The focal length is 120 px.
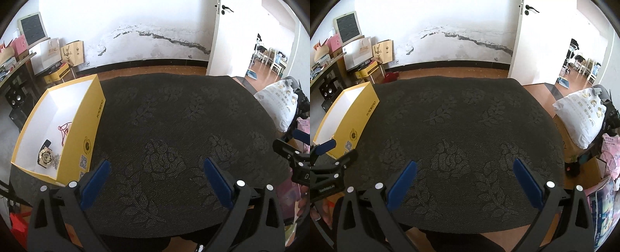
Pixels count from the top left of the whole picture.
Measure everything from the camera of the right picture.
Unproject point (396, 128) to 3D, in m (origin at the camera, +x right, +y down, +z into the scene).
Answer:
(-0.217, 0.006, 0.326)

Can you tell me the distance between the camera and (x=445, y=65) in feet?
4.953

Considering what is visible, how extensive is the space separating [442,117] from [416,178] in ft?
0.631

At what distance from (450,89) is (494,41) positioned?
1326 mm

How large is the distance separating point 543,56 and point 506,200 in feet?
4.996

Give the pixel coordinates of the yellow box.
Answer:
(346, 120)

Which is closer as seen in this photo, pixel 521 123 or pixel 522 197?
pixel 522 197

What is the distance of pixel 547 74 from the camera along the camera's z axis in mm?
1261

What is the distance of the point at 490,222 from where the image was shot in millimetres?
184

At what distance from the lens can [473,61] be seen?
4.860 ft

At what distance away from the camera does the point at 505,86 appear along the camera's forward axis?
477mm

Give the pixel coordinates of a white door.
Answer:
[532, 42]

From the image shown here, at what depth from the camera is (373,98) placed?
36.3cm

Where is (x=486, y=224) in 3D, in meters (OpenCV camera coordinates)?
(0.043, 0.202, 0.182)

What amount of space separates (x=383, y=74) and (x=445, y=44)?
38.09 inches

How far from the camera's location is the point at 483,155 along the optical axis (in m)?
0.284

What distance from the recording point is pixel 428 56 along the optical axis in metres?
1.393

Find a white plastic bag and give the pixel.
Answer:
[581,116]

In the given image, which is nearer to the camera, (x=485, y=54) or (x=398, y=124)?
(x=398, y=124)

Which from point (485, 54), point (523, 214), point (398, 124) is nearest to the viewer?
point (523, 214)
